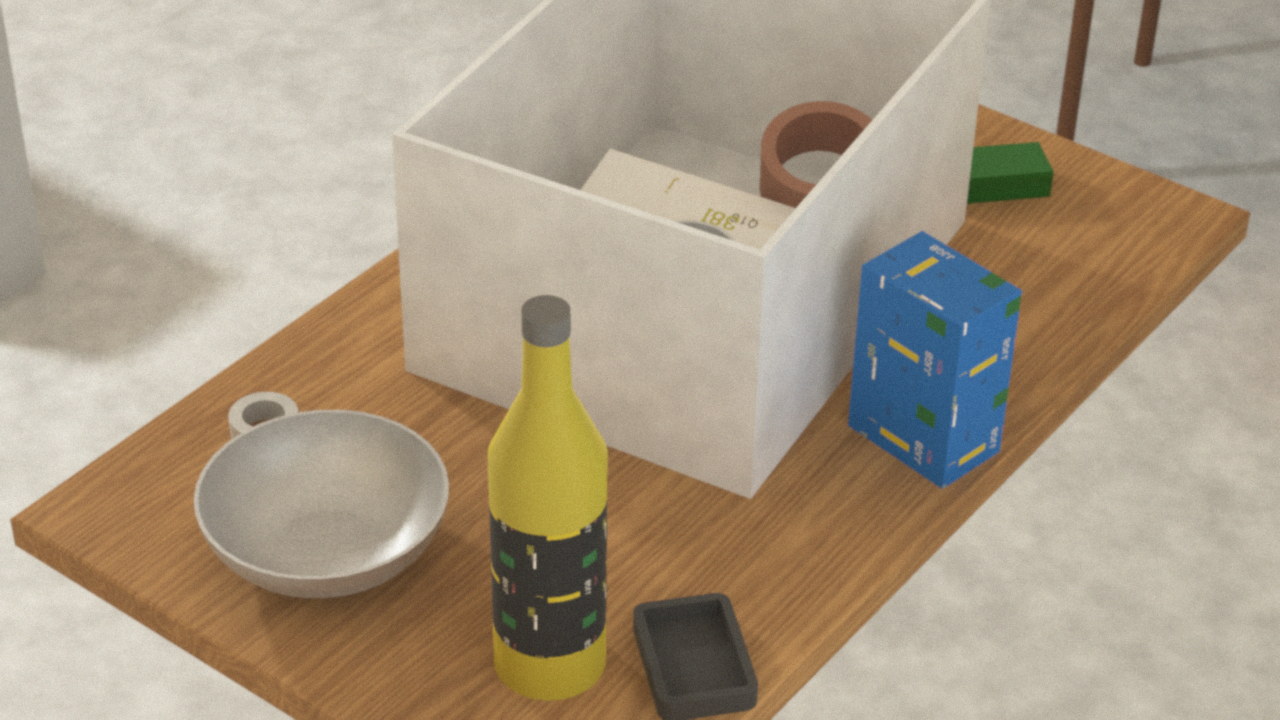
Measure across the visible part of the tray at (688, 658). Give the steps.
Physical span ≈ 7.2 cm
Edges: (645, 671), (744, 642)
Span in pixels = √((744 − 645)² + (671 − 642)²) = 103 px
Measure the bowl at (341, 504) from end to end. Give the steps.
Physical span ≈ 17.6 cm
Edges: (194, 504), (446, 504)
Span in pixels = 446 − 194 = 252 px
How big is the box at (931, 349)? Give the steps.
Physical span ≈ 17.0 cm
Edges: (915, 470), (946, 245)
Span in pixels = √((946 − 915)² + (470 − 245)²) = 227 px
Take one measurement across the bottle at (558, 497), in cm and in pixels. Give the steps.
Physical span ≈ 7.4 cm
Edges: (489, 497), (606, 497)
Span in pixels = 606 − 489 = 117 px
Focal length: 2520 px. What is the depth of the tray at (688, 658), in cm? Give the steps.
Distance = focal length × physical span / span in pixels = 2520 × 7.2 / 103 = 176.2 cm
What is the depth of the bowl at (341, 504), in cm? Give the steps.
Distance = focal length × physical span / span in pixels = 2520 × 17.6 / 252 = 176.0 cm
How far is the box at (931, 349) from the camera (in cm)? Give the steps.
Distance = focal length × physical span / span in pixels = 2520 × 17.0 / 227 = 188.7 cm
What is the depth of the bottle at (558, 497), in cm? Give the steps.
Distance = focal length × physical span / span in pixels = 2520 × 7.4 / 117 = 159.4 cm
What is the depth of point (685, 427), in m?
1.83
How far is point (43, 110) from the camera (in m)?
3.90
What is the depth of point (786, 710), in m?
2.94
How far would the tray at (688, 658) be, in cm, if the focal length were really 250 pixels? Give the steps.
Distance = focal length × physical span / span in pixels = 250 × 7.2 / 103 = 17.5 cm
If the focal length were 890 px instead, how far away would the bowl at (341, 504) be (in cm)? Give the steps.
Distance = focal length × physical span / span in pixels = 890 × 17.6 / 252 = 62.2 cm
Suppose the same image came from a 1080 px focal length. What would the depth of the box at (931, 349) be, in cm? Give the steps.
Distance = focal length × physical span / span in pixels = 1080 × 17.0 / 227 = 80.9 cm
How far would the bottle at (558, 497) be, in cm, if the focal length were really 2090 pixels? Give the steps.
Distance = focal length × physical span / span in pixels = 2090 × 7.4 / 117 = 132.2 cm
